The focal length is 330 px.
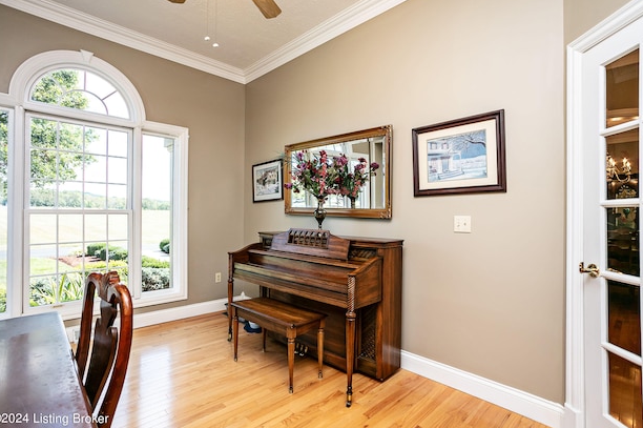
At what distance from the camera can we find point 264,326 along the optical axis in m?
2.44

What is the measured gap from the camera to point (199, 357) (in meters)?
2.78

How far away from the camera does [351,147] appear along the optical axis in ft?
9.49

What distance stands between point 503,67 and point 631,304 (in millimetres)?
1485

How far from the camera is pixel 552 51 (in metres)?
1.86

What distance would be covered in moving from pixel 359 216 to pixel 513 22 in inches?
66.8

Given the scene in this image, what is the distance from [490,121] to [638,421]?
1.68 meters

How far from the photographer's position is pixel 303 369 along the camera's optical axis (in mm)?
2571

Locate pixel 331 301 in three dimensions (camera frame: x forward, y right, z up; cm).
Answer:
(222, 7, -59)

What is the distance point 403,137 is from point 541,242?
3.96 feet

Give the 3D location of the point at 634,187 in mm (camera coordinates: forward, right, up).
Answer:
(1430, 1386, 116)

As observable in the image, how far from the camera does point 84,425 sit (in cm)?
71

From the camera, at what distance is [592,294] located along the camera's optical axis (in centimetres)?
164

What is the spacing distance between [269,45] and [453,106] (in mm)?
2246

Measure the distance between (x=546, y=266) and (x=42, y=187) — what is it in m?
4.06

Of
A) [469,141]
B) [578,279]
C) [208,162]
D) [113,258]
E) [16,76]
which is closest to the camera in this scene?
[578,279]

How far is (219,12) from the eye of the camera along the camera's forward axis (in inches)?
117

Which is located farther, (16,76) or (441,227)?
(16,76)

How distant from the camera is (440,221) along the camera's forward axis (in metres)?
2.36

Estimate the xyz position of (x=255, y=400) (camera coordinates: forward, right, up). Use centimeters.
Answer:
(214, -43, -121)

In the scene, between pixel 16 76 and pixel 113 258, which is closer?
pixel 16 76

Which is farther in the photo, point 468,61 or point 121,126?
point 121,126

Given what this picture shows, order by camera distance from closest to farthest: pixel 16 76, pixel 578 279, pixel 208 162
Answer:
pixel 578 279
pixel 16 76
pixel 208 162
